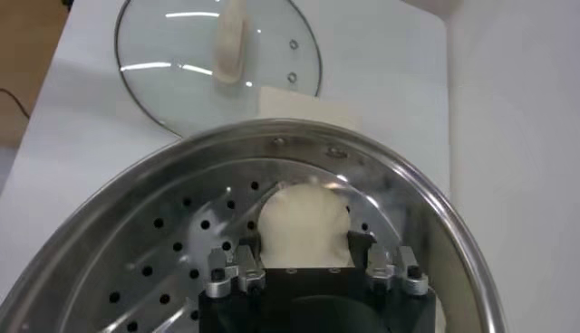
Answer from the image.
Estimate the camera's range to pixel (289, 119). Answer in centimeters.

23.0 centimeters

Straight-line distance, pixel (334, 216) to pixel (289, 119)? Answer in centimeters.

8.3 centimeters

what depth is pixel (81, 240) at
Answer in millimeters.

155 millimeters

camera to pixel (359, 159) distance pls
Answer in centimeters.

24.6 centimeters

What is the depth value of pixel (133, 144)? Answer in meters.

0.365 meters

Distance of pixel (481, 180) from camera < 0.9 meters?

yes

